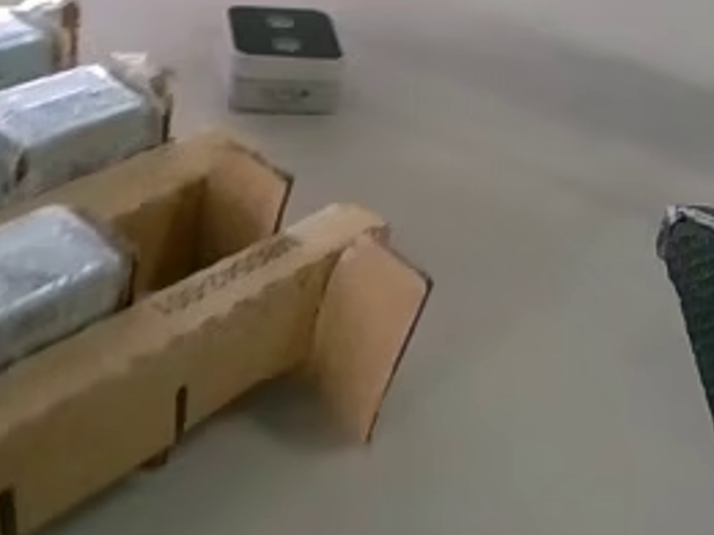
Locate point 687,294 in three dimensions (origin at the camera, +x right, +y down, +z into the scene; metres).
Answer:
(0.030, 0.002, 0.106)

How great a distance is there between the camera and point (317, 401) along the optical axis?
0.881 feet

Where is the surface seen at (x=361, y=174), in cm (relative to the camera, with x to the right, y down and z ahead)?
(0.1, -3.0, 35.0)

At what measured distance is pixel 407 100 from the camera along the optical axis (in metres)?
0.391

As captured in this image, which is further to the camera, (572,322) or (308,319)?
(572,322)

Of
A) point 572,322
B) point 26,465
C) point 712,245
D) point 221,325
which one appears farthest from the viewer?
point 572,322

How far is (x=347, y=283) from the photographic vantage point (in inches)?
9.91

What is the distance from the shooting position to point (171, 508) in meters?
0.234

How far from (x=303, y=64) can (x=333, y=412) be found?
0.459 feet

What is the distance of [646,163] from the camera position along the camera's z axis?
38.2cm

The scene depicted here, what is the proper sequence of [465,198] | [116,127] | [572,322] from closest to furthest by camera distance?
[116,127]
[572,322]
[465,198]

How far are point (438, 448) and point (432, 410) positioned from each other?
0.012 meters

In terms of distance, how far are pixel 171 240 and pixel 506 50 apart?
0.670 ft

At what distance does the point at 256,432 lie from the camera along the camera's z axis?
0.257 meters

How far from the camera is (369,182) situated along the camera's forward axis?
0.348m

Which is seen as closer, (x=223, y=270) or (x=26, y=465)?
(x=26, y=465)

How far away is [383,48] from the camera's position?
1.368ft

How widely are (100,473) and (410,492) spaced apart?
2.78 inches

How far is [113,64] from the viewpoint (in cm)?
28.0

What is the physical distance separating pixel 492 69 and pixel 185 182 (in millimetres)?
184

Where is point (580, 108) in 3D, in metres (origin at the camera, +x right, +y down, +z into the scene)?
(0.080, -0.058, 0.404)

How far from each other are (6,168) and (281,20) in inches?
6.24
